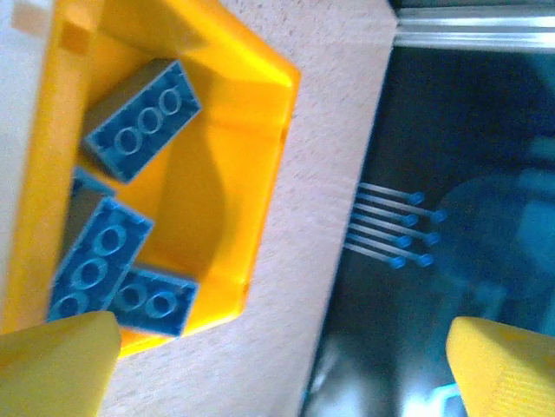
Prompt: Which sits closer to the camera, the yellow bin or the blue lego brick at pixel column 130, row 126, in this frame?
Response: the blue lego brick

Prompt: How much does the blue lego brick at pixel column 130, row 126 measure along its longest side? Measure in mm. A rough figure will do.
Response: 64 mm

